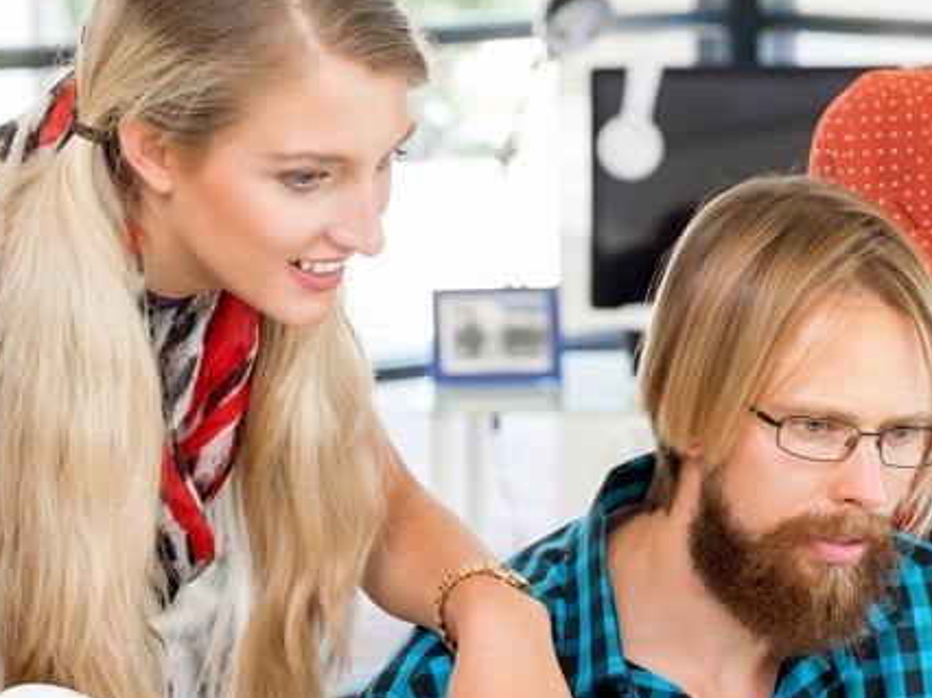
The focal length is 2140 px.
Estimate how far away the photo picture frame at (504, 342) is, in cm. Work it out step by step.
Edges: (433, 336), (559, 336)
Physical span ≈ 22.8 cm
Span in the image = 559 − 433 = 126 px
Distance = focal length × physical span / span in the image = 2140 × 22.8 / 126 = 387.2 cm
